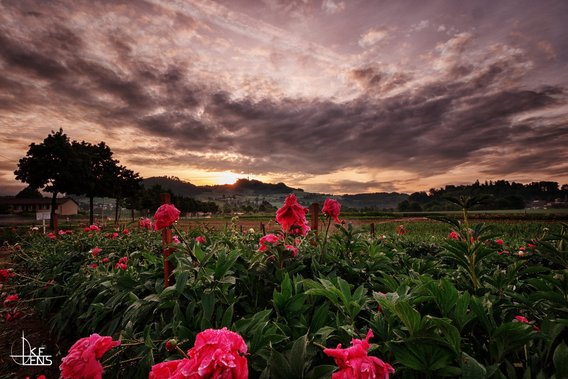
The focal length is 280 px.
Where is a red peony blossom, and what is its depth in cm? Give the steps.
Location: (208, 358)
Endpoints: (149, 376), (246, 348)
Size in pixels = sqrt((246 - 149)^2 + (376 - 348)^2) = 101 px
Actual size: about 17.6 cm
Depth = focal length * actual size / size in pixels = 280 * 17.6 / 101 = 48.8 cm
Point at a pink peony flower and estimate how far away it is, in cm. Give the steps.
Location: (292, 215)
Endpoints: (285, 200), (302, 234)
Size in pixels = sqrt((302 - 285)^2 + (234 - 200)^2) = 38 px
Actual size: about 14.1 cm
Depth = focal length * actual size / size in pixels = 280 * 14.1 / 38 = 103.9 cm
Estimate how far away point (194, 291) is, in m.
0.775
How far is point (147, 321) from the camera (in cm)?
84.5
